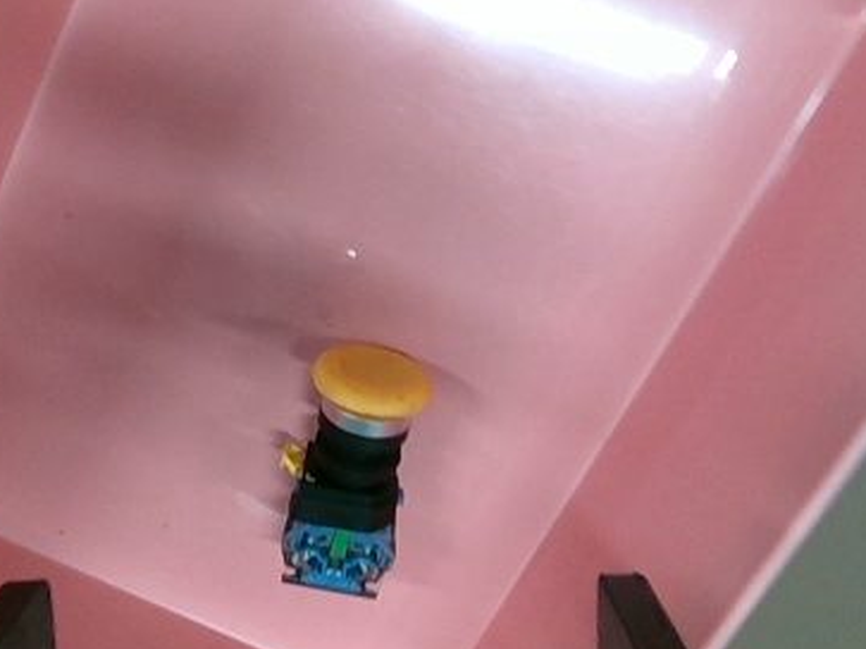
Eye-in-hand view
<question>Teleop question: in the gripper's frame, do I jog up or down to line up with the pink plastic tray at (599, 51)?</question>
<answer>up</answer>
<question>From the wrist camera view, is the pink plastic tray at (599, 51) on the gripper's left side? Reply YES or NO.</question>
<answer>NO.</answer>
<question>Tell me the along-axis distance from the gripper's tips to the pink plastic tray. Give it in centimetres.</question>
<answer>13.0</answer>
